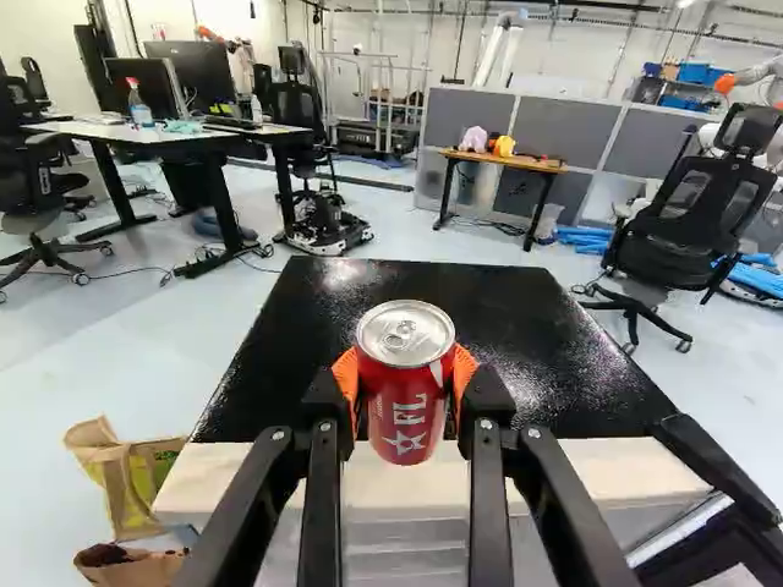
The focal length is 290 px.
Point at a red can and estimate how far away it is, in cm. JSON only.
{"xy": [406, 402], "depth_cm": 16.6}
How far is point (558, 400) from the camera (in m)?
0.298
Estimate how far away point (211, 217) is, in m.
2.582
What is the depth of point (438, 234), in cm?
282.1
